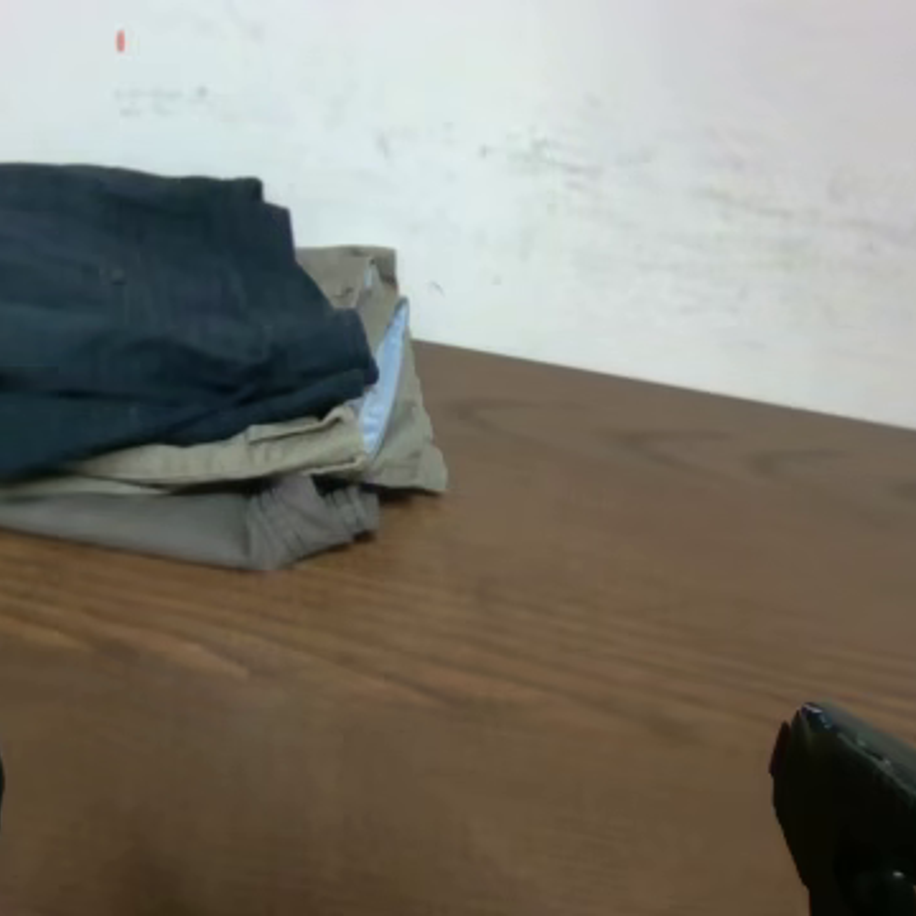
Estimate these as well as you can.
Please estimate how far the flattened khaki-tan garment located at x=207, y=497 lies ahead of the gripper tips along its pointing axis. Round it.
About 25 centimetres.
what's the side-to-side gap from the fingers to the flattened khaki-tan garment located at x=207, y=497
Round it.
Left: 8 centimetres.
